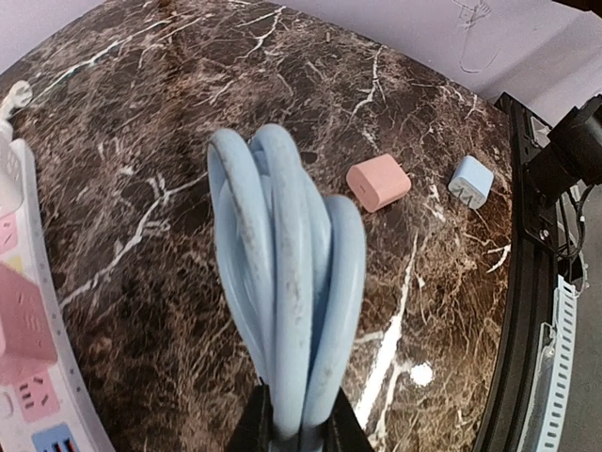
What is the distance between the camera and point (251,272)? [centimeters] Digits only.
6.9
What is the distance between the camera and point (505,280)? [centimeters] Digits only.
28.0
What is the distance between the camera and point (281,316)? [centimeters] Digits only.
6.5
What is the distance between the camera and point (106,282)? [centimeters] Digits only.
21.6
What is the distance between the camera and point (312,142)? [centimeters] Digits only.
31.2
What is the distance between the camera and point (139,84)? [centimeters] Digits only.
31.4
